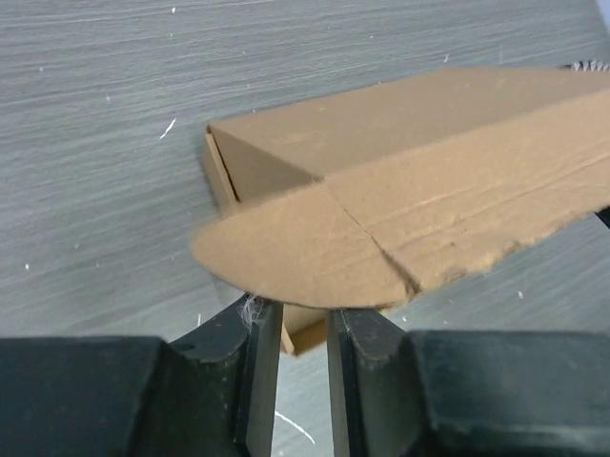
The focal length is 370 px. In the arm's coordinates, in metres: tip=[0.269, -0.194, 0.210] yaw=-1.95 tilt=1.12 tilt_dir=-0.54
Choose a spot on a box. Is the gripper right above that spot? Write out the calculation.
Box: at (372, 195)
Spot straight below the gripper: (299, 272)
Offset right in the picture ≈ 0.022 m
Offset up in the picture ≈ 0.028 m
Picture right, in the arm's axes = (cos(yaw), sin(yaw)) = (cos(-1.95), sin(-1.95)) = (-0.370, -0.929)
Picture up, in the arm's axes = (-sin(yaw), cos(yaw)) = (0.929, -0.370)
Move = offset right × picture right + offset up × picture up = 0.022 × (-0.370, -0.929) + 0.028 × (0.929, -0.370) = (0.018, -0.031) m
Goal = tip + move = (0.269, -0.194) + (0.018, -0.031) = (0.287, -0.225) m
Distance to move = √(0.018² + (-0.031)²) = 0.036 m
Lined up (within 0.02 m)? 0.036 ≥ 0.02, so no
